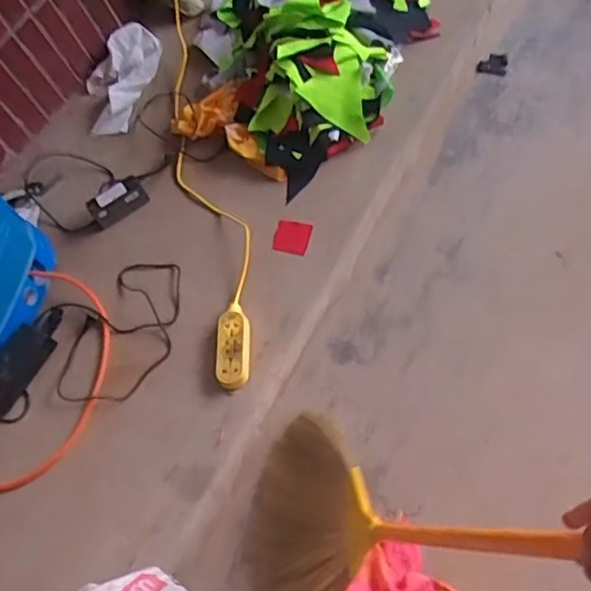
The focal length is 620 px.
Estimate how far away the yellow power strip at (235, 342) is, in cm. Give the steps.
Opposite edges: (235, 303), (231, 391)
Real size ≈ 17.5 cm
Size in the image = √((235 − 231)² + (391 − 303)²) = 88 px
Depth = focal length × real size ÷ size in the image = 620 × 17.5 ÷ 88 = 123.3 cm
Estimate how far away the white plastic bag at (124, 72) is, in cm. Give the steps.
Opposite edges: (146, 28), (93, 134)
Real size ≈ 32.4 cm
Size in the image = √((146 − 93)² + (134 − 28)²) = 119 px
Depth = focal length × real size ÷ size in the image = 620 × 32.4 ÷ 119 = 168.8 cm
